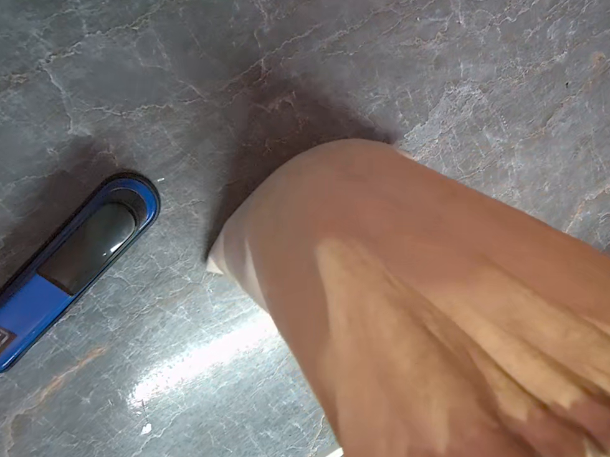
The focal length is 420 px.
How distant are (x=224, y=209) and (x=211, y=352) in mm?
116

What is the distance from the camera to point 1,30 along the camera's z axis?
0.993 ft

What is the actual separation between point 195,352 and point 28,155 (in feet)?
0.584

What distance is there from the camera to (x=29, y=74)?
0.311 m

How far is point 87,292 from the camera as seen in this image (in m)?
0.346

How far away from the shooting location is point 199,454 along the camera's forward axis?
0.394m

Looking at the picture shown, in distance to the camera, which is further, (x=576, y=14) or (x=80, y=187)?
(x=576, y=14)

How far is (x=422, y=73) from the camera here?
1.248 feet

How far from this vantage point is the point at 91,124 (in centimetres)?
32.5

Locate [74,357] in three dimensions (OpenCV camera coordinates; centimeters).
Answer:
(-16.7, 9.1, 35.2)

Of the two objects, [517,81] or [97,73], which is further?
[517,81]

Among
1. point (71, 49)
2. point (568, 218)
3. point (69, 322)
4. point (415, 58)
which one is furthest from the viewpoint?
point (568, 218)

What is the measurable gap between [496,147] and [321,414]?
1.033 ft

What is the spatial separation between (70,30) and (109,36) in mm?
22

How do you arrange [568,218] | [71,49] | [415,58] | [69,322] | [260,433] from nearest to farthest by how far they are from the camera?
1. [71,49]
2. [69,322]
3. [415,58]
4. [260,433]
5. [568,218]

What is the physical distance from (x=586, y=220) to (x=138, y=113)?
497 millimetres

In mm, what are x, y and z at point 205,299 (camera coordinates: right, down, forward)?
(-78, 55, 369)

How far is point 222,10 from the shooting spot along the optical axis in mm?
330

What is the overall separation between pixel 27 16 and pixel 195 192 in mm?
141

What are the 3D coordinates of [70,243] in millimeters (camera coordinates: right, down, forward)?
(-137, 8, 285)

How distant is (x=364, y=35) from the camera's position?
0.360 meters

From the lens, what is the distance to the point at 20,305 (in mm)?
293

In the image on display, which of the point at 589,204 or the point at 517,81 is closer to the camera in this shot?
the point at 517,81
